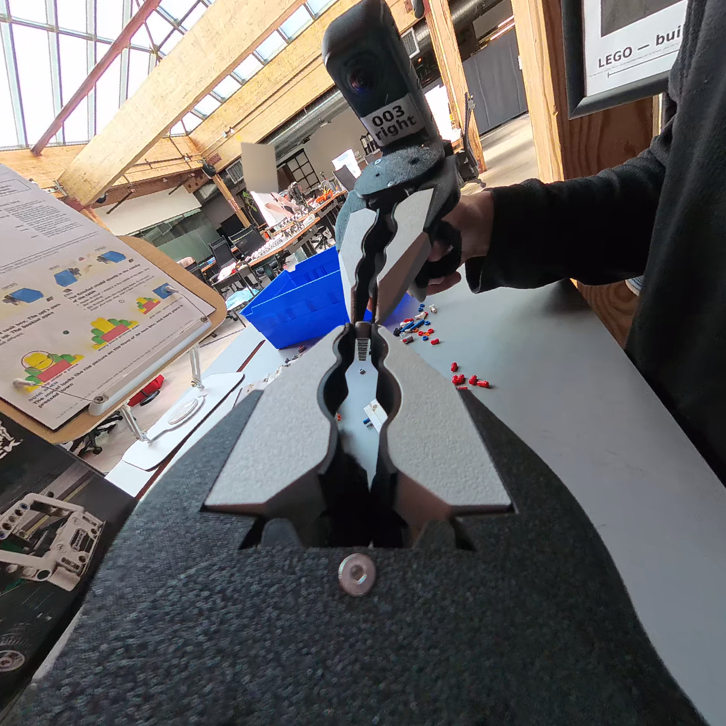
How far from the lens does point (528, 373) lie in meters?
0.279

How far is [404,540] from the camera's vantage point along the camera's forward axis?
0.211 metres

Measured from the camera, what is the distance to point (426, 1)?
15.351 ft

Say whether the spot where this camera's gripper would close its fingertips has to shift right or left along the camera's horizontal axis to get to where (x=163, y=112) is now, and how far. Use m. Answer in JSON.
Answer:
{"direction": "left", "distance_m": 3.001}

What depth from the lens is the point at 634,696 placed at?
0.127 feet

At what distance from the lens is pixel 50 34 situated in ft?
14.289

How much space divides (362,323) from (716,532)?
0.201 m

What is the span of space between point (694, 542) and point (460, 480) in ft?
0.569

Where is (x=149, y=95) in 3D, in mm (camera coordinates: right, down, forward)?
(-3147, -3937, 4483)

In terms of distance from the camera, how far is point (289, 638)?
0.043 meters

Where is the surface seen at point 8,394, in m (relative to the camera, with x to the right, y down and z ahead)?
(-0.434, 0.039, 0.373)

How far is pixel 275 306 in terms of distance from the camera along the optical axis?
548 mm

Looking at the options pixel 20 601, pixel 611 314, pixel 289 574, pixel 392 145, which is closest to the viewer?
pixel 289 574

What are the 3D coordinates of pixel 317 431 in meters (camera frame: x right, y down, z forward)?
(-0.012, 0.018, 0.081)

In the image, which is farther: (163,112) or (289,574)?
(163,112)

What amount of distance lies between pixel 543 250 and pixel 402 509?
1.030 ft

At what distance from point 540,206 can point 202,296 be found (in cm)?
54.0

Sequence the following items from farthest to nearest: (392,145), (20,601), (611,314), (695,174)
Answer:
(611,314), (20,601), (392,145), (695,174)

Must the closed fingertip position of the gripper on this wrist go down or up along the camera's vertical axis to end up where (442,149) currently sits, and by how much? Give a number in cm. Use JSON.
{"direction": "up", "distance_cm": 13.4}

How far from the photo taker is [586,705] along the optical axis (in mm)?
38

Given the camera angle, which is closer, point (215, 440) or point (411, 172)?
point (215, 440)

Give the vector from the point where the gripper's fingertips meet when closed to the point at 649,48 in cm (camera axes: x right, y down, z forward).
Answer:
(39.1, -41.5, 26.4)

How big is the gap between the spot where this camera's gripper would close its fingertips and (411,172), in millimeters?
139

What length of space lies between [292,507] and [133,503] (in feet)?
1.448

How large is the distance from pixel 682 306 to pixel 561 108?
0.630m

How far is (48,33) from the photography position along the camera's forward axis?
4335 mm

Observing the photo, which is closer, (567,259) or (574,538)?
(574,538)
